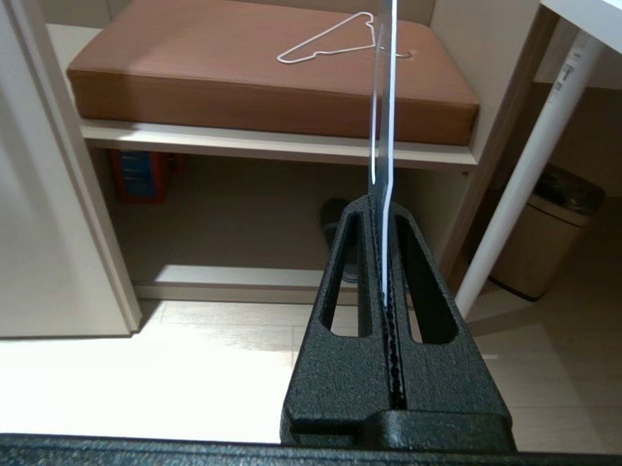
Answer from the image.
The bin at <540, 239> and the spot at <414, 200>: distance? I get 32 cm.
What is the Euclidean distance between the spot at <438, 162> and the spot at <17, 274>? Just about 78 cm.
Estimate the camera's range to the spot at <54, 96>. Depth: 57 cm.
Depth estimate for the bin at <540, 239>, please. Roughly 97 cm.
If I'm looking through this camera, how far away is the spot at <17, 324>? Depth: 87 cm.
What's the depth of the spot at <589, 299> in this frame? 109 cm or so.
